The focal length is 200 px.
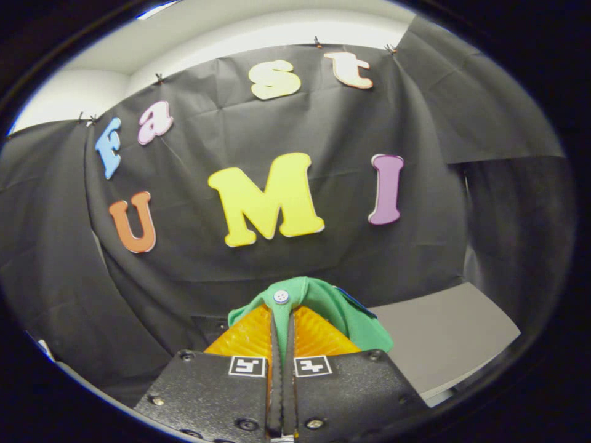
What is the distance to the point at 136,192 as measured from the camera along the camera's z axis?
53.7 centimetres

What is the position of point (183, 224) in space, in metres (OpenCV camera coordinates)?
(-0.369, 0.012, 0.580)

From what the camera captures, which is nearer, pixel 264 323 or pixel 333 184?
pixel 264 323

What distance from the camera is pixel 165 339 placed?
0.719 m

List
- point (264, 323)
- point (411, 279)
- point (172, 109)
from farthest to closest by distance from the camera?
point (411, 279)
point (172, 109)
point (264, 323)

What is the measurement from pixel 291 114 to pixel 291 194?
26.0 cm

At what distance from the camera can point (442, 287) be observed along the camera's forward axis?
62.0cm

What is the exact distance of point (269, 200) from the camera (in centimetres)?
54.5

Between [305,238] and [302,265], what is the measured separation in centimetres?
10.7

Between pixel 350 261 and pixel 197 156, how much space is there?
1.965 ft

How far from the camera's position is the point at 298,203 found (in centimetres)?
54.4

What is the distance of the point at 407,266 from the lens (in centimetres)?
60.6

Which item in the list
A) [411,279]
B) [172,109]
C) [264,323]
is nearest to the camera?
[264,323]

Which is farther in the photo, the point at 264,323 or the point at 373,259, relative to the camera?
the point at 373,259

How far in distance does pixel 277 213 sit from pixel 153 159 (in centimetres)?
48.2

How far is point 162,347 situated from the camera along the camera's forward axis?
68.2 cm

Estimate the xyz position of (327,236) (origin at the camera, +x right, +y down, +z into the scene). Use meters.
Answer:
(0.094, 0.051, 0.583)

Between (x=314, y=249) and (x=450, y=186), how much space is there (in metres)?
0.543

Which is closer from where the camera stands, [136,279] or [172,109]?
[172,109]

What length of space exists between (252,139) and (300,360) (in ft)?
1.809

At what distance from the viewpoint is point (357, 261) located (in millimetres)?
604

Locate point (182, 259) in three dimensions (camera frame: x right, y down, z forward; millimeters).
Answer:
(-404, 156, 618)

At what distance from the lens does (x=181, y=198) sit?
55.3 cm
